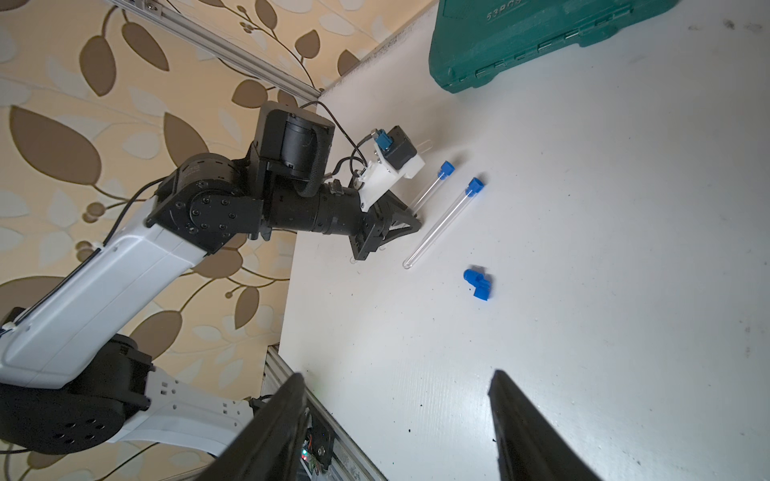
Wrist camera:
Q1. does the gripper need to shift left to line up with the blue stopper near [474, 187]
Yes or no?
A1. no

Q2. Determine the axial distance between the fingertips and the blue stopper near [474, 187].
A2. Still 26.0 cm.

